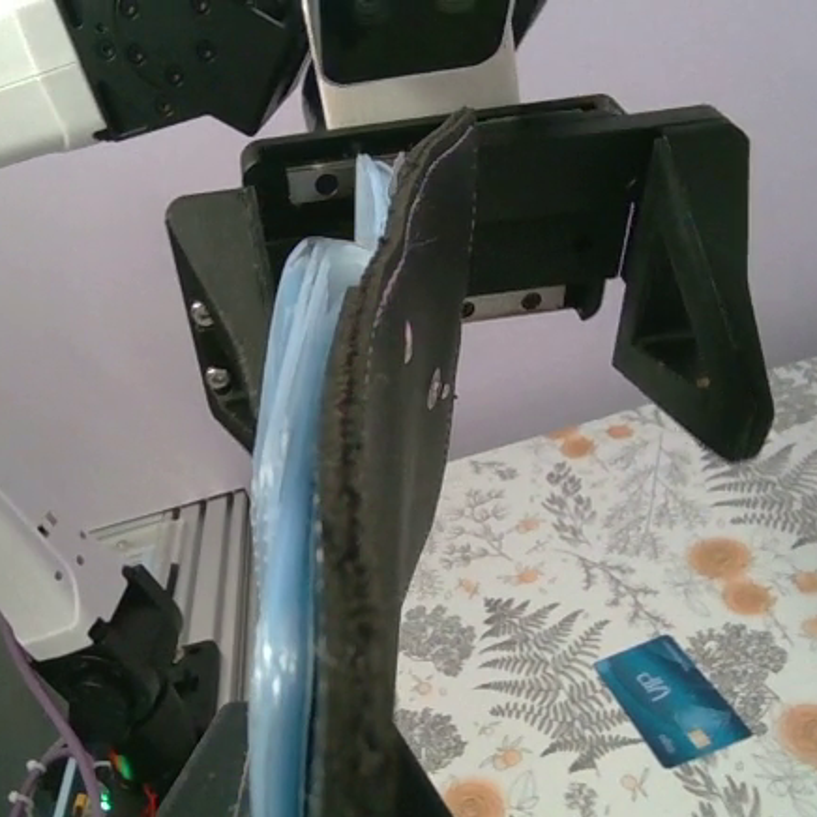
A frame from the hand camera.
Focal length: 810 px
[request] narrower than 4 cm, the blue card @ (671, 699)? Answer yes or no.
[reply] No.
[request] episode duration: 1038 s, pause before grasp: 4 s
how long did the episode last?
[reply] the episode lasted 1038 s.
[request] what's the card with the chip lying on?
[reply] a floral patterned tablecloth
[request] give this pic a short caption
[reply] robot gripper and wallet above a vip card
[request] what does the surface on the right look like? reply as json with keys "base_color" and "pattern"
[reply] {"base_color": "white", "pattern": "grey ferns and plants with orange flowers"}
